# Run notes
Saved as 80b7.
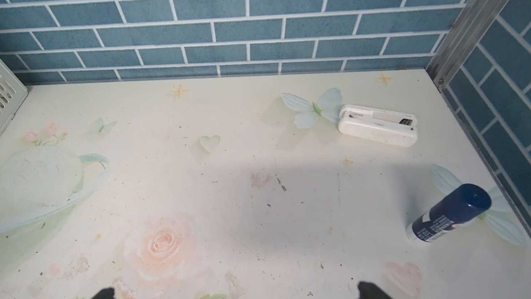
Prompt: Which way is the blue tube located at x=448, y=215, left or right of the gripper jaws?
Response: Right

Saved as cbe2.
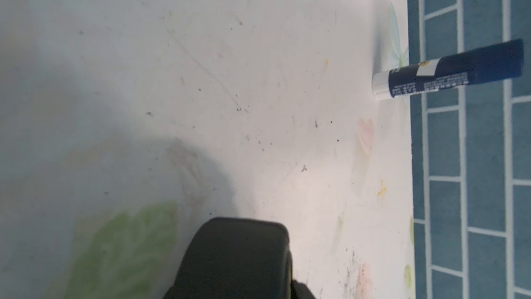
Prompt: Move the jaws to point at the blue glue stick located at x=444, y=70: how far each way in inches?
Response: 6.9 inches right, 2.2 inches up

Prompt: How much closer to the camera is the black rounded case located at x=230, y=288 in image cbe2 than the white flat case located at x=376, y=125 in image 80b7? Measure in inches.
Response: 11.2 inches

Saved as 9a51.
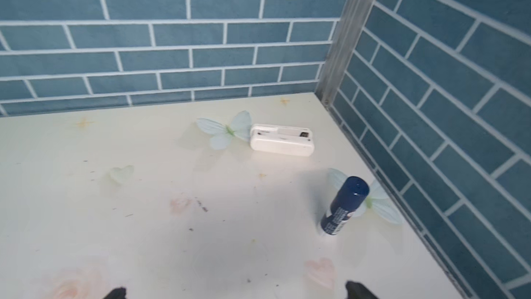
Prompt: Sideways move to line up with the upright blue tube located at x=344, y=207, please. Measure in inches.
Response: 4.9 inches right

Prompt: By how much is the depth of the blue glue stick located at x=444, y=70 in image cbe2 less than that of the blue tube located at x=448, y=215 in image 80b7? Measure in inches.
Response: 1.5 inches

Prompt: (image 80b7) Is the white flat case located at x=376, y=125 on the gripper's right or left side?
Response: Right

